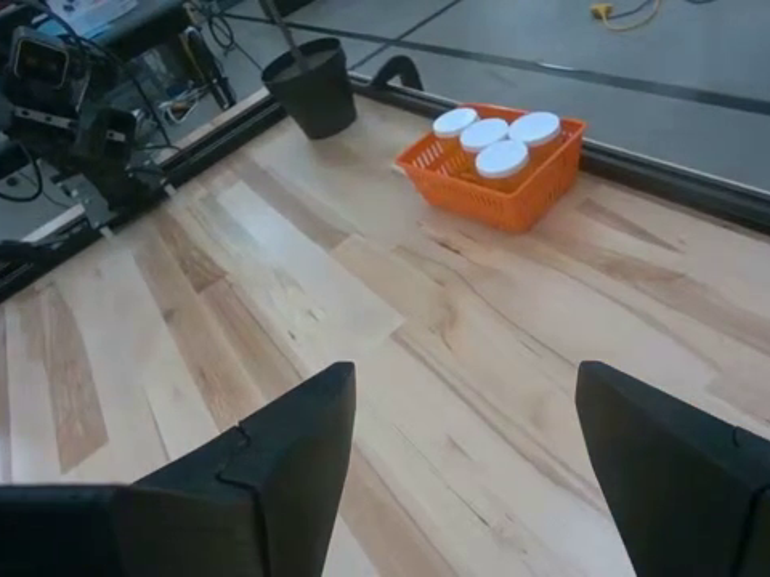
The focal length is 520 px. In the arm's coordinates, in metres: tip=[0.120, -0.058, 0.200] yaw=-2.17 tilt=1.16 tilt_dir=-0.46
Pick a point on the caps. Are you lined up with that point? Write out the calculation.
Caps: at (501, 157)
Going straight down, the gripper lands: below the image
Offset right in the image ≈ 0.015 m
Offset up in the image ≈ 0.325 m
Image right, in the arm's axes = (cos(yaw), sin(yaw)) = (cos(-2.17), sin(-2.17)) = (-0.564, -0.826)
Image up, in the arm's axes = (-sin(yaw), cos(yaw)) = (0.826, -0.564)
Move = offset right * image right + offset up * image up = 0.015 * (-0.564, -0.826) + 0.325 * (0.826, -0.564) = (0.260, -0.196) m
Goal = tip + move = (0.120, -0.058) + (0.260, -0.196) = (0.380, -0.254) m
Length of the move = sqrt(0.260^2 + (-0.196)^2) = 0.326 m
Lined up (within 0.02 m)? 0.326 >= 0.02, so no
